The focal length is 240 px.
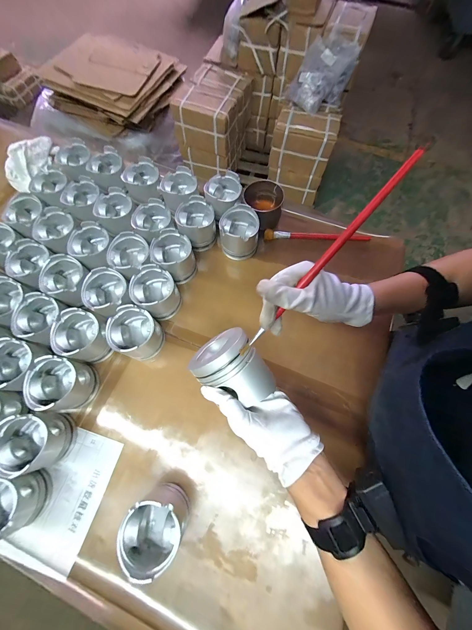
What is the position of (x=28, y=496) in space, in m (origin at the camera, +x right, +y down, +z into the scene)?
(-0.349, 0.305, 0.404)

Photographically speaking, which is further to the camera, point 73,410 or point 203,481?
point 73,410

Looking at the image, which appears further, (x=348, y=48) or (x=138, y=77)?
(x=138, y=77)

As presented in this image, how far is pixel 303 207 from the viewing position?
168.9cm

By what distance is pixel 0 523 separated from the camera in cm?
39.3

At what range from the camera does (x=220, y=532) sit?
424mm

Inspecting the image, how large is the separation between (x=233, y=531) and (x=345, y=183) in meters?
2.220

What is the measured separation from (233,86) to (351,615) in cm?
205.7

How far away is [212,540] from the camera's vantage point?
1.372 ft

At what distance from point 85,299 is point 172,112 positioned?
1456 millimetres

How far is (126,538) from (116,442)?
0.154 metres

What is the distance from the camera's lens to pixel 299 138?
1.277m

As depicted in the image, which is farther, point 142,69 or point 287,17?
point 142,69

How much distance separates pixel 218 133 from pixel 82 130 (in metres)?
0.873

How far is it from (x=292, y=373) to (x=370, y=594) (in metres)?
0.316

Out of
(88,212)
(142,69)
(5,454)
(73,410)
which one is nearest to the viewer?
(5,454)

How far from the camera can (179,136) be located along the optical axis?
4.909 ft

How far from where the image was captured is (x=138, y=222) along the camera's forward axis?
0.567m

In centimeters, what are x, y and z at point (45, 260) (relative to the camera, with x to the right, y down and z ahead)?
(-41.6, -11.9, 52.8)

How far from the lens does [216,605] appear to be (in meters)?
0.384

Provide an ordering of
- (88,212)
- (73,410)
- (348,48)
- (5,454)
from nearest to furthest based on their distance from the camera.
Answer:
1. (5,454)
2. (73,410)
3. (88,212)
4. (348,48)

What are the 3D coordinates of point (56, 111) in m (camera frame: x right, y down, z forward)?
(-1.108, -1.253, 1.486)

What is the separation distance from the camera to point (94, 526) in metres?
0.426
